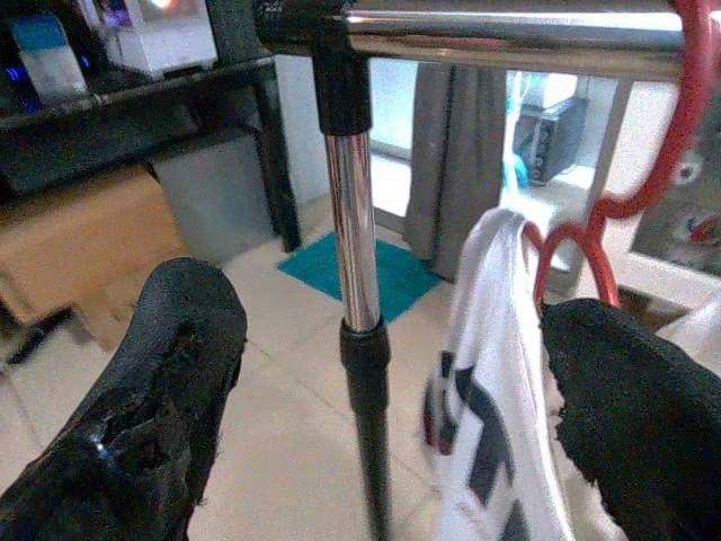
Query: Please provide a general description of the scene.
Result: The photo shows an indoor room with a pale tiled floor and a metal clothes rack in the foreground, with a white patterned fabric item and a red hanger on the right. A dark table stands at the left with boxes beneath it, and a teal mat and a grey curtain are visible in the background. Two dark gripper fingers extend into the view from the lower left and the right.
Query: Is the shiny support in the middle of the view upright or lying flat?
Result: Upright.
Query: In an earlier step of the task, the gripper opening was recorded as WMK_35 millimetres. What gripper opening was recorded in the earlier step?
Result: The recorded gripper opening was WMK_35 millimetres.
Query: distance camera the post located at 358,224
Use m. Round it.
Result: 0.24m
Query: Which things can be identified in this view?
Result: A metal clothes rack, a red hanger, a white patterned fabric item, a dark table, boxes, a teal mat, a grey curtain and two dark gripper fingers are in view.
